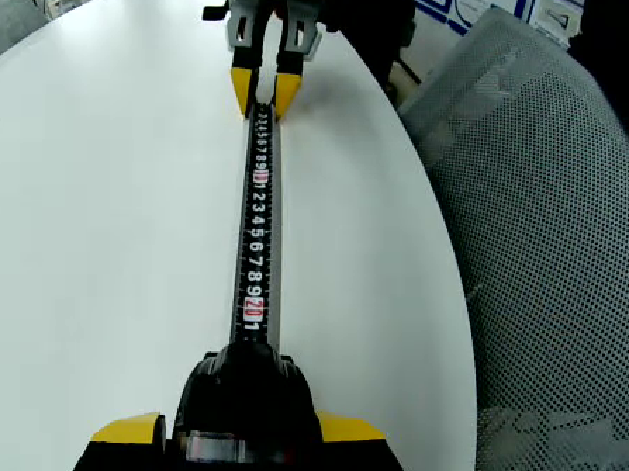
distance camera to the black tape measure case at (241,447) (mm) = 63
